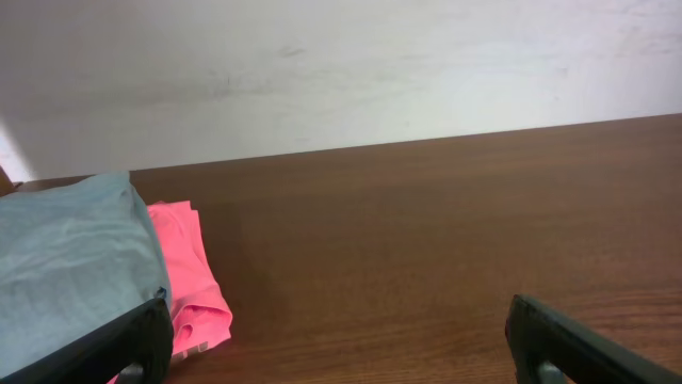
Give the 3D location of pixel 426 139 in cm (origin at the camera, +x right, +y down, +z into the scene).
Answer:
(15.4, -9.7, 62.7)

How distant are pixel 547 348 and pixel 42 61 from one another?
0.715m

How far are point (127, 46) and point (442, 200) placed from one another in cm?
51.8

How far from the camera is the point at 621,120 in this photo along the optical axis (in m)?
0.628

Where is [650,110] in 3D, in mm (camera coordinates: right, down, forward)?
(563, -151, 625)

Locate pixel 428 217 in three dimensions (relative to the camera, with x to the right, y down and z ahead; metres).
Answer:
(0.106, 0.029, 0.421)

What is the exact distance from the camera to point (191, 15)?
19.95 inches

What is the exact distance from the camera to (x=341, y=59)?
21.64 inches

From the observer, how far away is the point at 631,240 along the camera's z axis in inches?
13.95

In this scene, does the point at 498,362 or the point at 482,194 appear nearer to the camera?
the point at 498,362

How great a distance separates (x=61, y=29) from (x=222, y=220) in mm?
381

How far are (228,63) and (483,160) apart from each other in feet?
1.400

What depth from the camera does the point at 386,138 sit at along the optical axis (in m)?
0.622

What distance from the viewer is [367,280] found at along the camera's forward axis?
0.339m

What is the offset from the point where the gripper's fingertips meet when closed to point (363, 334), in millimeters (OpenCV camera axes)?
(19, 83, 191)

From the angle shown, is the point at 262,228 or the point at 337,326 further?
the point at 262,228

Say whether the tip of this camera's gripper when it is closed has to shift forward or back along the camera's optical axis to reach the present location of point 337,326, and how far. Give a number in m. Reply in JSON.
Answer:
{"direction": "forward", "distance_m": 0.199}

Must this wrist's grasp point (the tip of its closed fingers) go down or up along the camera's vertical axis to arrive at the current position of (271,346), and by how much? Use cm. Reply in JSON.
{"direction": "down", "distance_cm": 9.2}

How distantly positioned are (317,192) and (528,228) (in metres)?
0.271

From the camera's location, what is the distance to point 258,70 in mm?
552

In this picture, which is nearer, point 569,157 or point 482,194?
point 482,194

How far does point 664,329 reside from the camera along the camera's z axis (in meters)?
0.265

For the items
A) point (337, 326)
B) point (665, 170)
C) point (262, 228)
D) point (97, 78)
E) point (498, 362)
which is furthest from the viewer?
point (97, 78)

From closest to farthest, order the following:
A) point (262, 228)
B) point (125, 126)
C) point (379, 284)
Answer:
point (379, 284), point (262, 228), point (125, 126)

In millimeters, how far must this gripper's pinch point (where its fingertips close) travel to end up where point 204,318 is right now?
217

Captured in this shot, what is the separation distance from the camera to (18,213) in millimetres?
291

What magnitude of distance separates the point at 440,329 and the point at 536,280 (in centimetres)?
11.1
